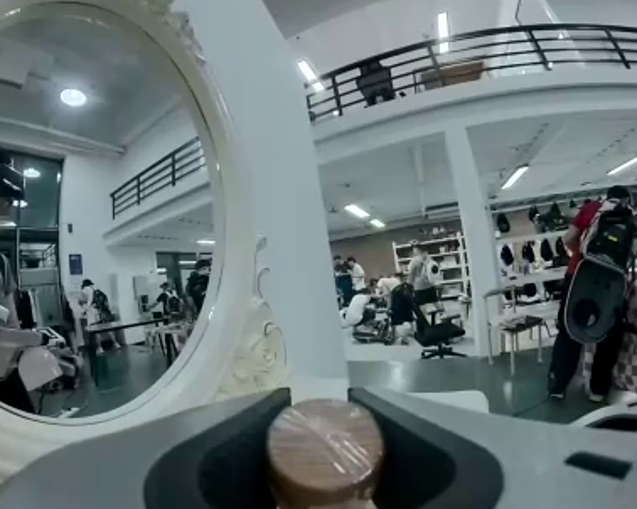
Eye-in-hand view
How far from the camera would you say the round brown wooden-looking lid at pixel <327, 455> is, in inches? 2.7 inches
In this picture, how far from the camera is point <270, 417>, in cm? 8.2 centimetres
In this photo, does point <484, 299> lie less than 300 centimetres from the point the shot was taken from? yep
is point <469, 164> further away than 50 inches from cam yep
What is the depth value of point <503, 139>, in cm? 265.8 centimetres
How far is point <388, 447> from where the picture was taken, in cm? 7.4 centimetres
